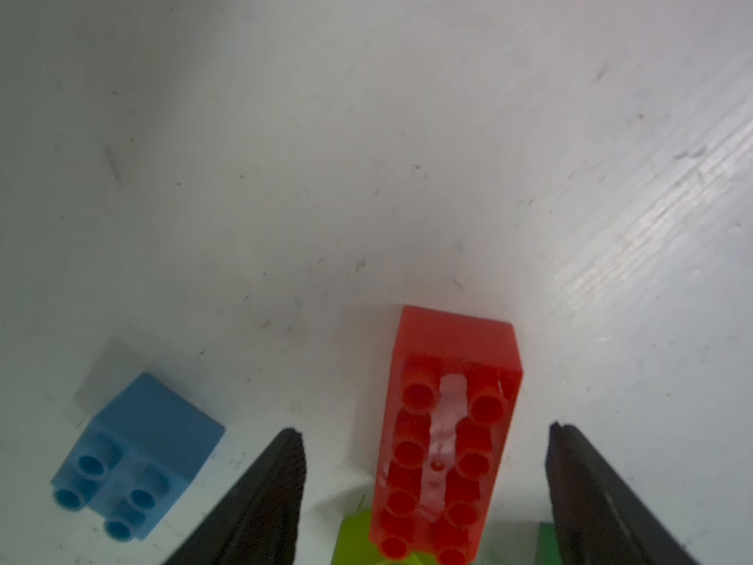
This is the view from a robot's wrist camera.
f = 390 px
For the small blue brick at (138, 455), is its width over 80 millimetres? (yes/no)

No.

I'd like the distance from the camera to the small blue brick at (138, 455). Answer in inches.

4.2 inches.

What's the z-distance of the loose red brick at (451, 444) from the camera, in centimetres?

9.9 centimetres.

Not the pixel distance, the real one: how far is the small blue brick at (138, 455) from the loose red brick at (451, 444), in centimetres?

8.7 centimetres.

